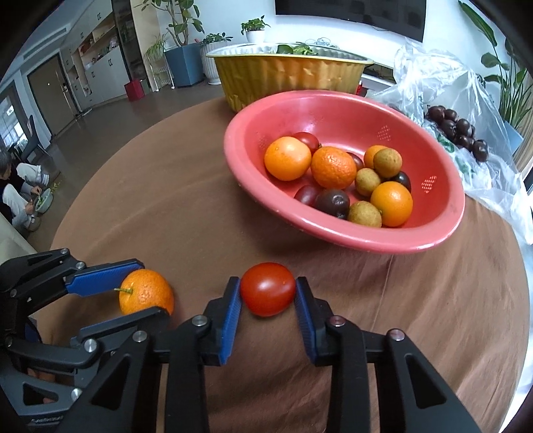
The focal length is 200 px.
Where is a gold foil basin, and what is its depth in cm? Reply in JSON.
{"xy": [290, 75], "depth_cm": 17.1}
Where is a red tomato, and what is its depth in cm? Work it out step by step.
Pixel: (268, 288)
Edges: (243, 302), (293, 275)
Size in the image = √((293 − 243)² + (302 − 275)²) = 57 px
True size ≈ 3.1 cm
Distance from the camera = focal length × true size ÷ size in the image = 200 × 3.1 ÷ 57 = 10.9 cm
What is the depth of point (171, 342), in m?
0.069
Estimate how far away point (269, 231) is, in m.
0.153
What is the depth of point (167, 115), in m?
1.388
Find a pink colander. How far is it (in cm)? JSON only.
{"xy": [333, 233], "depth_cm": 8.5}
